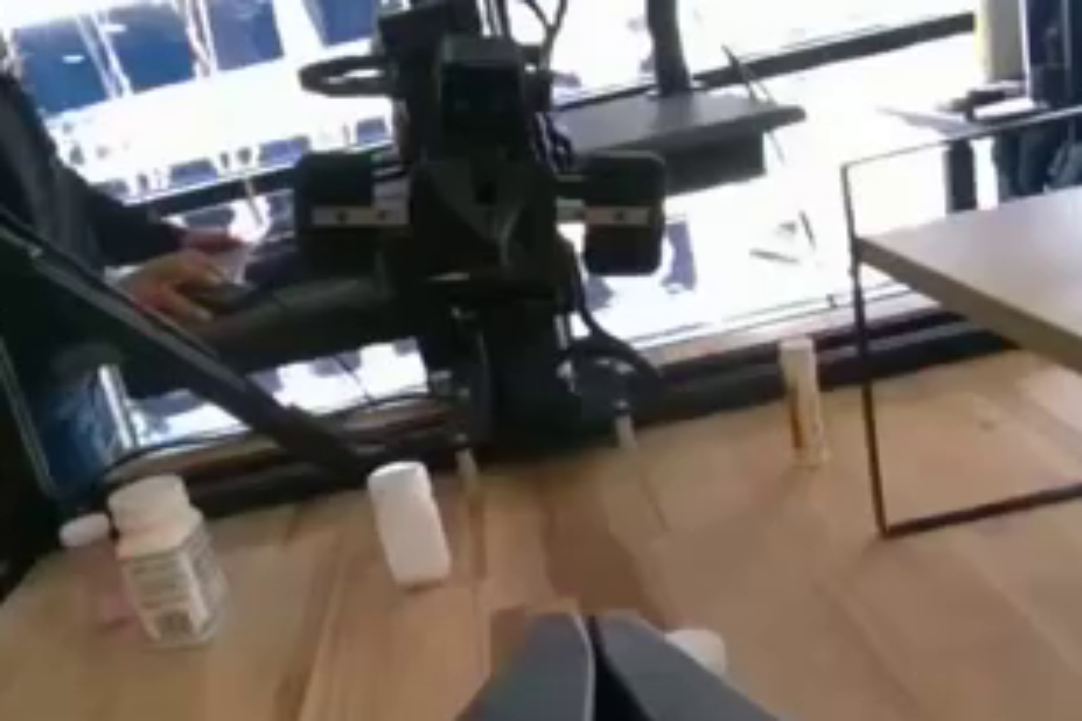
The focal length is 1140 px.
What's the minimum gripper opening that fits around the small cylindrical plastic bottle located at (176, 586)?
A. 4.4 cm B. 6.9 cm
A
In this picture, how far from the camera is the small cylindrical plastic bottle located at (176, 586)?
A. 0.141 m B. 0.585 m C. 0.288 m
B
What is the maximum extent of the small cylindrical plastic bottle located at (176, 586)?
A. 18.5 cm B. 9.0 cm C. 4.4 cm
B
